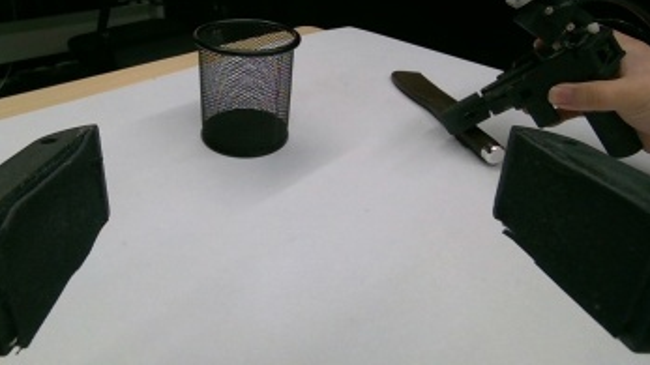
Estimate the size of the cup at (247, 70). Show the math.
Real size ≈ 12.7 cm
Edge pixels: (247, 19), (247, 156)
Apparent size = 156 - 19 = 137 px
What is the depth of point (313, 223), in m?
0.29
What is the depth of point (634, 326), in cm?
6.6
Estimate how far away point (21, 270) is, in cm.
6.2
